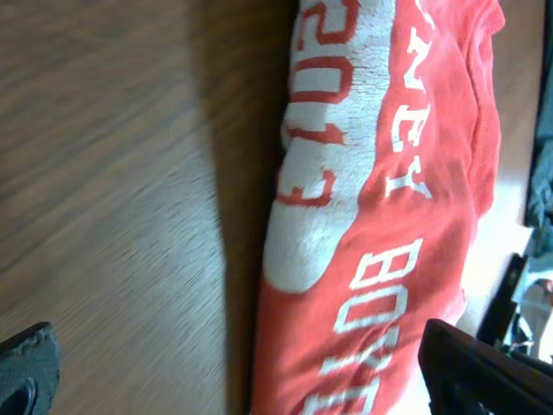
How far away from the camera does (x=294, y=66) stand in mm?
142

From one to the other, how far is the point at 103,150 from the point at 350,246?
0.101 metres

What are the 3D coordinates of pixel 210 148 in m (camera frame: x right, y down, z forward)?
(-0.025, -0.022, 0.139)

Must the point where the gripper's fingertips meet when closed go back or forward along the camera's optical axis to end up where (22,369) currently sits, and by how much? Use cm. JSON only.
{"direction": "back", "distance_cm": 1.9}

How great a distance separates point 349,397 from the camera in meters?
0.180

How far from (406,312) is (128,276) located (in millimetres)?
136

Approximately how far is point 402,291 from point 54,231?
6.10 inches

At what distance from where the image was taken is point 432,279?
0.195 metres

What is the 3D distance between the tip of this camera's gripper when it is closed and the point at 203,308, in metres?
0.059

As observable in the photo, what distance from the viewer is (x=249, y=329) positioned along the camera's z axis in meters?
0.173

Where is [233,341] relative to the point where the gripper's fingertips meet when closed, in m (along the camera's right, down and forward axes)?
(-0.010, 0.026, 0.072)

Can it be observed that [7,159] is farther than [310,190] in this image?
No

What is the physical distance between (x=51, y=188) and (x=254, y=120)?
0.270 ft

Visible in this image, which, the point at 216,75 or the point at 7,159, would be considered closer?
the point at 7,159

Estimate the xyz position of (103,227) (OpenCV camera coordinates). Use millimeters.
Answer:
(-54, 6, 112)

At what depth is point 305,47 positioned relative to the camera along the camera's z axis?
0.450 feet

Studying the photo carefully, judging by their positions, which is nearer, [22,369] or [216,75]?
[22,369]

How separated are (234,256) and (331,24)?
96mm

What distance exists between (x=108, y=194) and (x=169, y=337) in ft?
0.200

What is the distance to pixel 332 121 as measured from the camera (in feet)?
0.446

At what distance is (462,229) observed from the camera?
203 millimetres

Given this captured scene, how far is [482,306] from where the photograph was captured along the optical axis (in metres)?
0.529

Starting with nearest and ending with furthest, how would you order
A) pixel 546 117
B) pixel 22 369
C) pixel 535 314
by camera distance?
pixel 22 369 < pixel 546 117 < pixel 535 314

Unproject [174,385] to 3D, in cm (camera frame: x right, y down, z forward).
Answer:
(-4.1, 7.1, 14.5)

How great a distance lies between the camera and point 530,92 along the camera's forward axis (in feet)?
1.721

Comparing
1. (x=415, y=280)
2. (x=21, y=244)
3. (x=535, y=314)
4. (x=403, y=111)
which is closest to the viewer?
(x=21, y=244)

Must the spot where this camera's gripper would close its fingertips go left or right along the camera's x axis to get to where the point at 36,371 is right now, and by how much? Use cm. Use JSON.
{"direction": "left", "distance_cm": 4.5}
